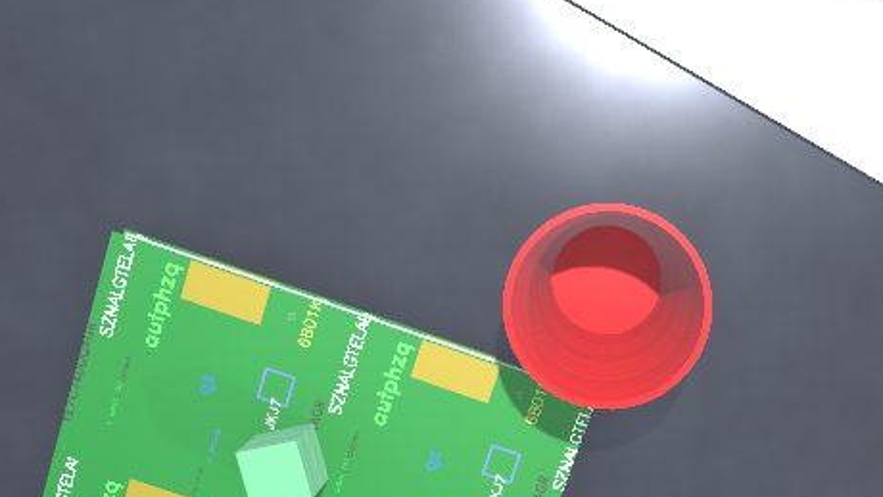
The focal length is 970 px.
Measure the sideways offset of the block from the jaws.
left 5.8 inches
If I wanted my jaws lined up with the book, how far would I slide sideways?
left 4.2 inches
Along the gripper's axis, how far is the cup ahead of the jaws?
roughly 14.0 inches
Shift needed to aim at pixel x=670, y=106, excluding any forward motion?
right 1.2 inches, then up 2.5 inches
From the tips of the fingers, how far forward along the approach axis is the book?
roughly 13.5 inches
